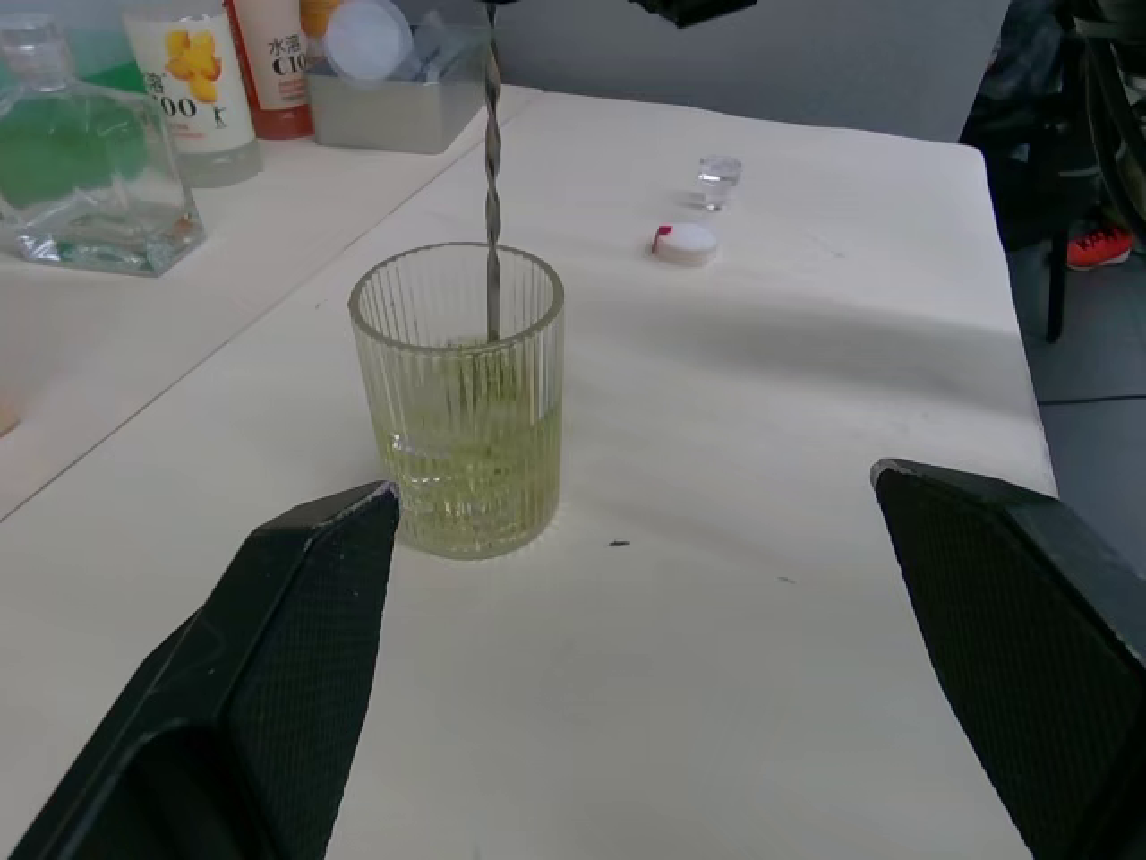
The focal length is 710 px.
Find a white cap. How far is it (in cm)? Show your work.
Pixel: (686, 242)
Edge pixels: (656, 236), (717, 252)
Apparent size = sqrt((717 - 656)**2 + (252 - 236)**2) = 63 px
Physical size ~ 3.8 cm
Depth = focal length * physical size / apparent size = 710 * 3.8 / 63 = 42.8 cm
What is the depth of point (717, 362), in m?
0.356
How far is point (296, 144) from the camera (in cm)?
56.2
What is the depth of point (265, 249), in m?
0.437
